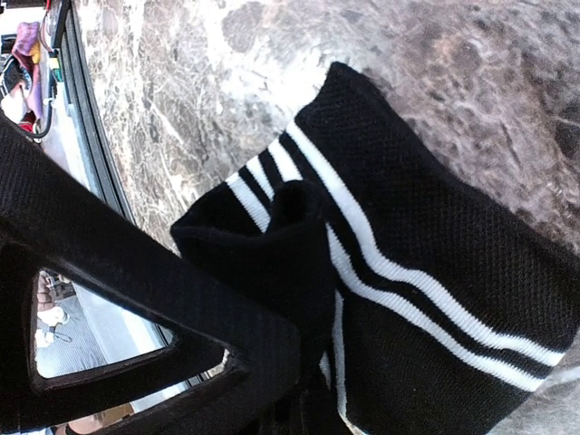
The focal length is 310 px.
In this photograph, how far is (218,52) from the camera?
8.6 cm

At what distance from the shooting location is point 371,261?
0.217 ft

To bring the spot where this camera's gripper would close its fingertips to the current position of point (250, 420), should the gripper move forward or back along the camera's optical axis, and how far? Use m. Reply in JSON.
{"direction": "back", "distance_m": 0.038}

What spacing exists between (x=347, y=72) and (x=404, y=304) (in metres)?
0.051

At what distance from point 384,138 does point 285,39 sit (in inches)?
1.43

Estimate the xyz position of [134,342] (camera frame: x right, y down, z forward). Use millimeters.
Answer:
(-136, 116, 250)

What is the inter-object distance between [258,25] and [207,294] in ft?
0.226

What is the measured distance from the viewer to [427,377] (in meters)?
0.060

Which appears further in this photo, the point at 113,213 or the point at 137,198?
the point at 137,198

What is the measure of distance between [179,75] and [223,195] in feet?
0.173

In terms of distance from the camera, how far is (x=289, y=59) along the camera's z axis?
7.0 centimetres

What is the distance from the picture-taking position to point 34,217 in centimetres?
3.0

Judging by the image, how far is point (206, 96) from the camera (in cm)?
9.6

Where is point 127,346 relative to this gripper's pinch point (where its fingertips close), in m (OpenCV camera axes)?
(-0.169, 0.090, 0.198)

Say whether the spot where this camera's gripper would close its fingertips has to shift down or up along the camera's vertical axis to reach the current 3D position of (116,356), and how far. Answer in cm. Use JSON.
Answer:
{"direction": "down", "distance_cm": 15.9}

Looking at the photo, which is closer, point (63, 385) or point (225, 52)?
point (63, 385)

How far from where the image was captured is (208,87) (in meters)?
0.093

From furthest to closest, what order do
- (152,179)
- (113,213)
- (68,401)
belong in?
(152,179) > (68,401) > (113,213)

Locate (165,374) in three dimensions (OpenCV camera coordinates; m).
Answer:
(-0.035, 0.047, 0.081)

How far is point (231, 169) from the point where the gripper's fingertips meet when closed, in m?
0.069

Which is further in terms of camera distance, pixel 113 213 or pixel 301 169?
pixel 301 169

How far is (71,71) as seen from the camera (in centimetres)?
21.9

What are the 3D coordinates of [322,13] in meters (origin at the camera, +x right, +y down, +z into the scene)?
(0.009, -0.047, 0.060)

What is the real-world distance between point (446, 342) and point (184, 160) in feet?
0.341

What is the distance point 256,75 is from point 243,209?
37 mm

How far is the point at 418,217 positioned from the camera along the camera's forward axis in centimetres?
5.7

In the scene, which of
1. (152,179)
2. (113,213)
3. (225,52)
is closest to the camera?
(113,213)
